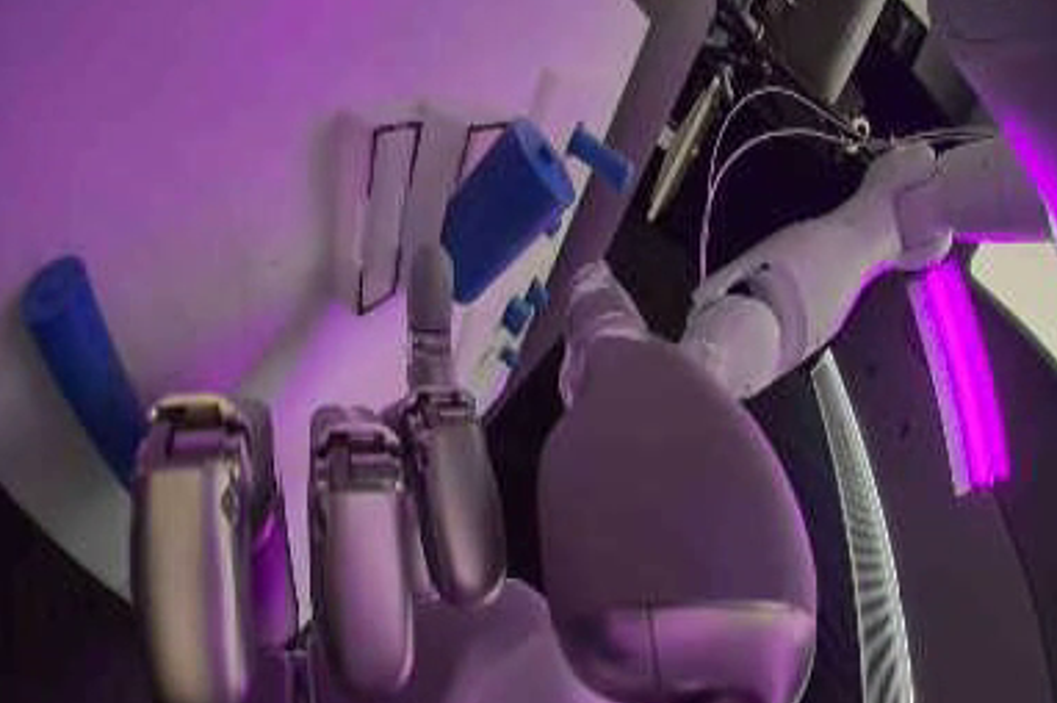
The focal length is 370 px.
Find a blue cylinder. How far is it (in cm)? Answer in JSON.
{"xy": [518, 189], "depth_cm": 11.9}
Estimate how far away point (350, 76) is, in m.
0.08
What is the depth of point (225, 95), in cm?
5.8
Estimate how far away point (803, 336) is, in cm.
29.0
